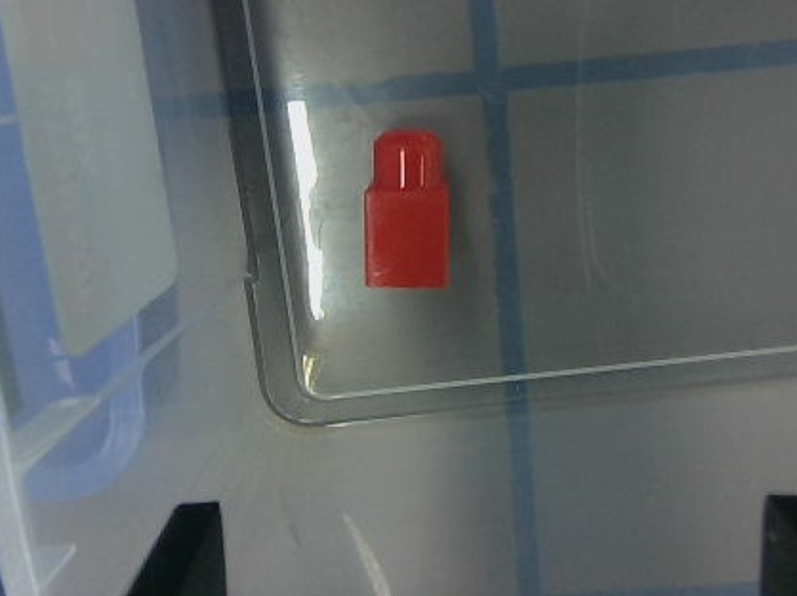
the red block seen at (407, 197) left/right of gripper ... Left
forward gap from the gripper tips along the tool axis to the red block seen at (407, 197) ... 167 millimetres
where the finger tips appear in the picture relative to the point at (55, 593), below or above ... Above
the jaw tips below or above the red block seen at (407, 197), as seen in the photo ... Below
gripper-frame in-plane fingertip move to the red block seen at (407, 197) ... Left 18 millimetres and up 41 millimetres
